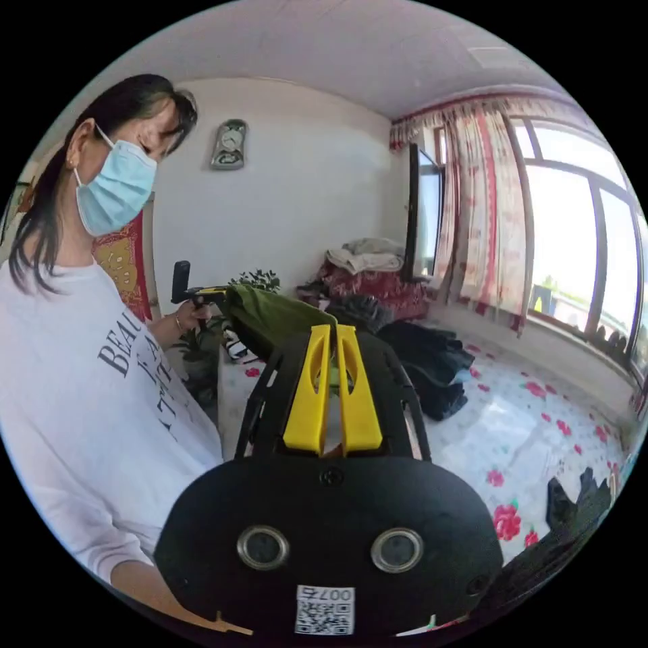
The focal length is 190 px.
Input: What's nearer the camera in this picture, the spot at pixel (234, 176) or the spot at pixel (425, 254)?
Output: spot at pixel (234, 176)
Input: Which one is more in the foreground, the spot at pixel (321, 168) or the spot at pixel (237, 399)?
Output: spot at pixel (237, 399)
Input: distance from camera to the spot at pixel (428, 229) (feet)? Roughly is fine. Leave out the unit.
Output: 7
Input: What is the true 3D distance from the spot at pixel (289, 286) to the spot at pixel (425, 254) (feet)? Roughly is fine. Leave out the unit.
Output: 6
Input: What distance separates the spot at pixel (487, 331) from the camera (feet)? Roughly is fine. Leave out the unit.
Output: 5
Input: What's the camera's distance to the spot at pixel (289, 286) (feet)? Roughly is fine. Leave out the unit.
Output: 7
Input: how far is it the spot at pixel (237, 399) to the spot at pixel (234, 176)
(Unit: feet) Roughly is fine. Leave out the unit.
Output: 7
